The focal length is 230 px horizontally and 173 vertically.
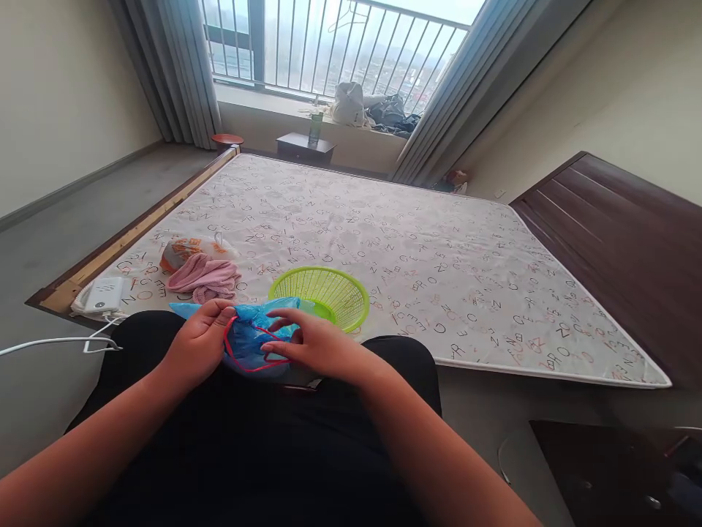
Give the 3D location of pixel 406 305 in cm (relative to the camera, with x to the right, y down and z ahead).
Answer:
(20.4, 21.0, 89.7)

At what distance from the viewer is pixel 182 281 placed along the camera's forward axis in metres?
0.654

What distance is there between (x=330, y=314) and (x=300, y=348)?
0.510 meters

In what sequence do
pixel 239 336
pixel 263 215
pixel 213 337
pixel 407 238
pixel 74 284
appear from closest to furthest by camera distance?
pixel 213 337, pixel 239 336, pixel 74 284, pixel 263 215, pixel 407 238

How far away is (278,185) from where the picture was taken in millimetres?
1259

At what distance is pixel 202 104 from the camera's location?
5.426ft

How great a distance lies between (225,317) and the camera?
0.259 meters

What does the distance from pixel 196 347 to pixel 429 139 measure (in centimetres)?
252.1

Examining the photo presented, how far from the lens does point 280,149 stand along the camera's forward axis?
1.711 m

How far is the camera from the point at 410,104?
2.342 meters

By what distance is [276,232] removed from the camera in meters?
0.984

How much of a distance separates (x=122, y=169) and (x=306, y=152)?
4.611 ft

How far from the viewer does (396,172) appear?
2401 mm

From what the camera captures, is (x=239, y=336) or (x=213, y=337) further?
(x=239, y=336)

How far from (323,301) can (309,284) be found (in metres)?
0.102

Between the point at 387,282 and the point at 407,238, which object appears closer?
the point at 387,282

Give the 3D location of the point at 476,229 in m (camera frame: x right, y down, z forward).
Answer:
(0.757, -0.279, 1.519)

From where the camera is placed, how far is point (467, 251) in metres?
1.315

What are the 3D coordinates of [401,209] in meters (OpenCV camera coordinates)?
(0.297, -0.438, 1.444)

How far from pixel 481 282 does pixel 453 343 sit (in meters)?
0.482

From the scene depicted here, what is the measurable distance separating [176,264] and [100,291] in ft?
0.723

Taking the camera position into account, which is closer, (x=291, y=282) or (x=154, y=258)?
(x=291, y=282)

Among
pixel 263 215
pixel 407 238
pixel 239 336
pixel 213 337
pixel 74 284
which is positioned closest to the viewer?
pixel 213 337
